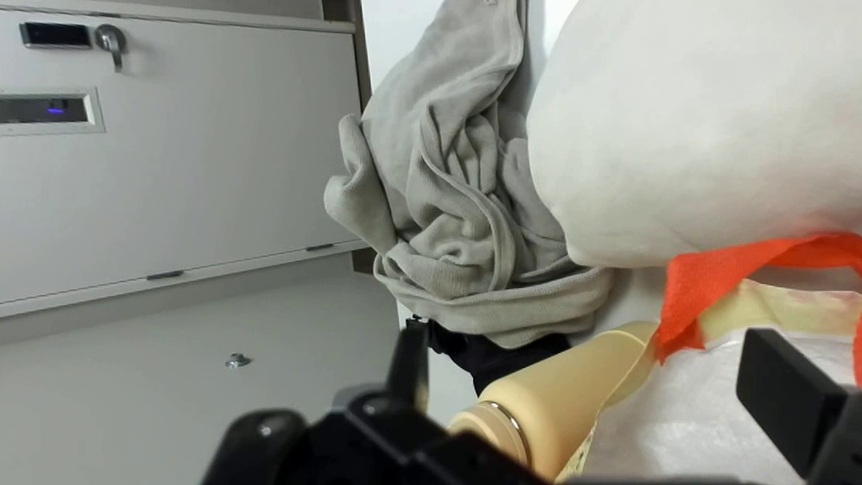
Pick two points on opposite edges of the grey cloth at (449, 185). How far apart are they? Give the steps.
Actual span ~ 33.3 cm
Endpoints: (407, 55), (503, 346)
Span in pixels = sqrt((503 - 407)**2 + (346 - 55)**2) = 306 px
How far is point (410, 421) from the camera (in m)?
0.110
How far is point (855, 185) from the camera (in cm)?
30.2
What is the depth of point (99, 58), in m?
2.103
